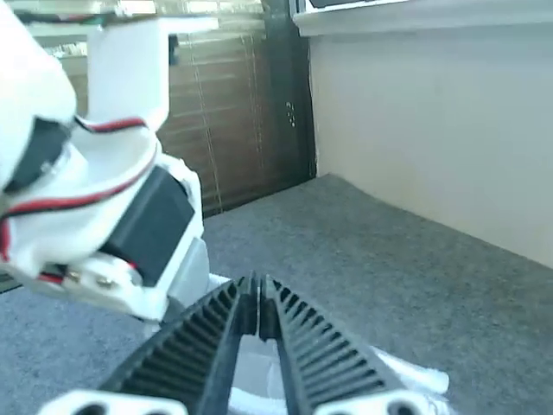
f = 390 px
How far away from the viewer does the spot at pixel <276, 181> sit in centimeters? Somewhere near 73.0 centimeters.
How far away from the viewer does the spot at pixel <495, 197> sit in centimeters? Somewhere near 45.0 centimeters.
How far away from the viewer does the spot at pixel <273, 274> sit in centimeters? Somewhere near 45.4 centimeters.
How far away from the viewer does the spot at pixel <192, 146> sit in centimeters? Somewhere near 62.4 centimeters.
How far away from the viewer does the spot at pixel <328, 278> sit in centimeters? Somewhere near 43.6 centimeters.
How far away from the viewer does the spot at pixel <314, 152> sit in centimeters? Somewhere near 71.7 centimeters.
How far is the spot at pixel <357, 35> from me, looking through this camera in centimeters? 53.5 centimeters.
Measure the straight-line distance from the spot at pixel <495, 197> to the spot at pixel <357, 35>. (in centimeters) ~27.9 centimeters
